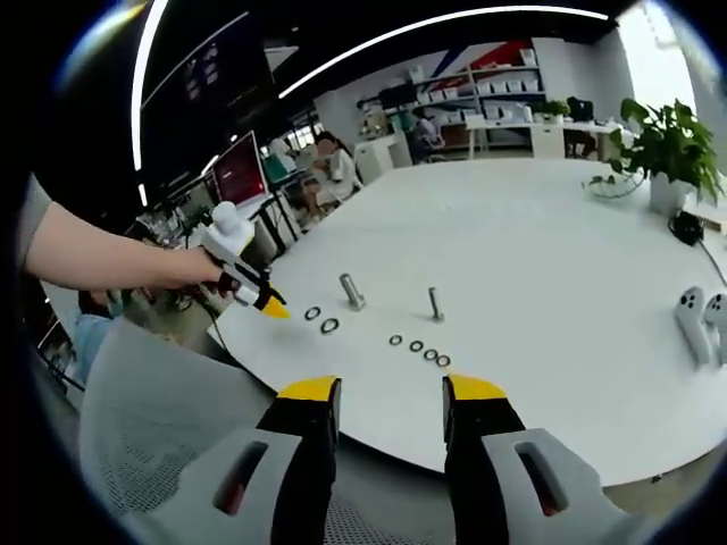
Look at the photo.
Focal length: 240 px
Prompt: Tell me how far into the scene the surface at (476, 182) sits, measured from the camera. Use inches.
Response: around 29.8 inches

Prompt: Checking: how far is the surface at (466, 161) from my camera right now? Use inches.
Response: around 40.4 inches

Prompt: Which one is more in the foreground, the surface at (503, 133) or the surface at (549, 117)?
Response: the surface at (549, 117)

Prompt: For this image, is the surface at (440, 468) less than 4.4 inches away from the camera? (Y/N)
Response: N

